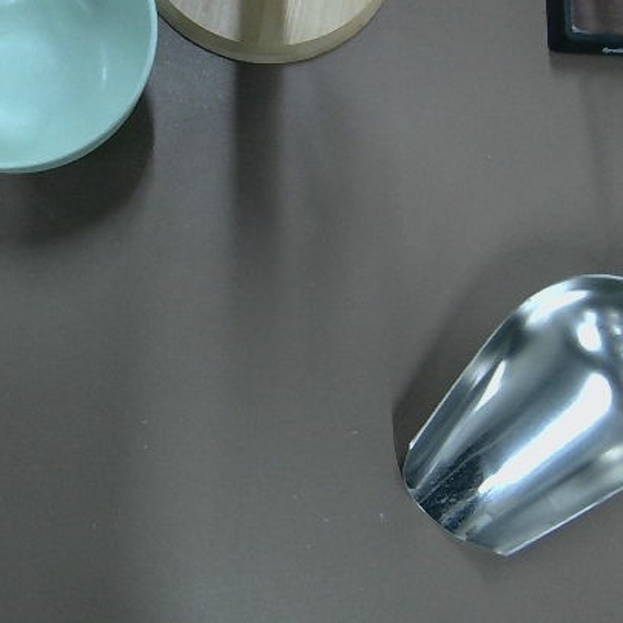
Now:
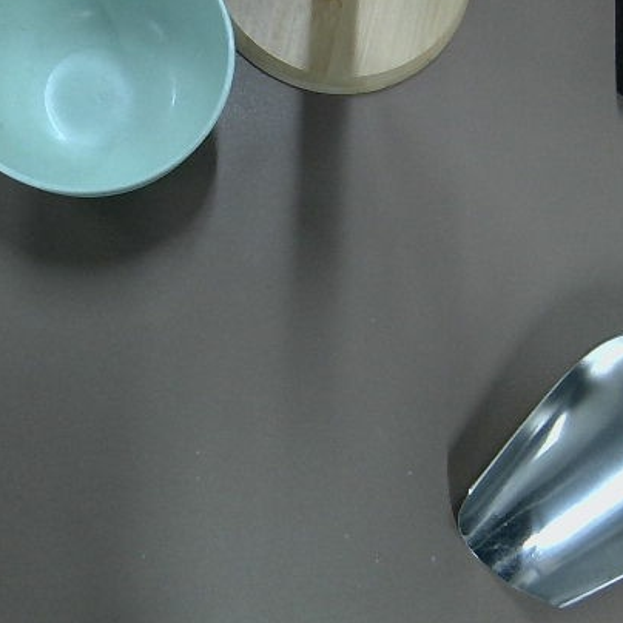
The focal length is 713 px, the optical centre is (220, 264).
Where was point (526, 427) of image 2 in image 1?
[465, 379]
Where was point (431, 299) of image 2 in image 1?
[370, 261]
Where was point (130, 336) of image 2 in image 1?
[73, 311]
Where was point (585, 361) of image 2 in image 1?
[521, 310]
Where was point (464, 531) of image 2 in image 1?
[410, 486]
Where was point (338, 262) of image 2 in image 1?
[277, 229]
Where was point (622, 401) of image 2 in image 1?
[559, 350]
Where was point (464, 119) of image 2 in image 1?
[398, 82]
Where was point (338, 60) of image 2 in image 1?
[269, 30]
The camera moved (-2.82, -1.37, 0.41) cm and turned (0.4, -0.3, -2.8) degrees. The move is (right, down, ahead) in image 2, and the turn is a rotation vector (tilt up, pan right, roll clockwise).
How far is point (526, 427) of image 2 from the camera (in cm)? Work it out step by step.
Match in image 1: (465, 379)
Lens distortion: small
With the camera's turn undone = (465, 379) rotated by (-0.4, 0.3, 2.8) degrees = (463, 396)
Disparity in x = 463 - 526 = -63 px
Pixels from centre = 463 - 220 = 243 px
Depth = (focal length * move right - pixels from centre * move ahead) / disparity = (713 * (-2.82) - 243 * 0.41) / (-63) = (-2010.66 - 99.63) / (-63) = -2110.29 / (-63) = 33.5 cm
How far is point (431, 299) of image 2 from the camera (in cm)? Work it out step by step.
Match in image 1: (370, 261)
Lens distortion: small
With the camera's turn undone = (370, 261) rotated by (-0.4, 0.3, 2.8) degrees = (374, 273)
Disparity in x = 374 - 431 = -57 px
Pixels from centre = 374 - 220 = 154 px
Depth = (focal length * move right - pixels from centre * move ahead) / disparity = (713 * (-2.82) - 154 * 0.41) / (-57) = (-2010.66 - 63.14) / (-57) = -2073.8 / (-57) = 36.4 cm
